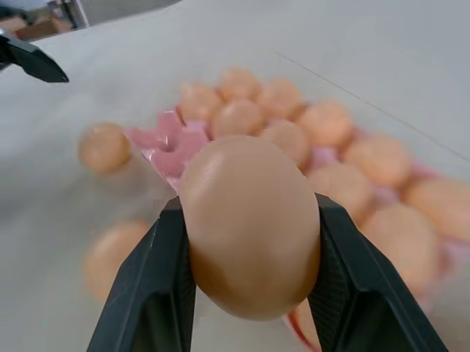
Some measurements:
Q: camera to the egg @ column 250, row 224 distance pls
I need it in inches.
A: approx. 2.6 in
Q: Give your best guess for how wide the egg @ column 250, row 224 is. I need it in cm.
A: approx. 3.2 cm
